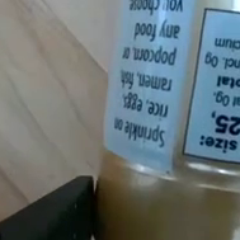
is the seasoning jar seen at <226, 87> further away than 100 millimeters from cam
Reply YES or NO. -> NO
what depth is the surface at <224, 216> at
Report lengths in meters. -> 0.081
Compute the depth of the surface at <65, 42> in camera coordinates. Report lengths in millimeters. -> 139
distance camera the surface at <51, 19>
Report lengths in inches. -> 5.5
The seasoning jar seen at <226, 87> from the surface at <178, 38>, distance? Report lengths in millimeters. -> 14
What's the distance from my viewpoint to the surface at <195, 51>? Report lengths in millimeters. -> 80
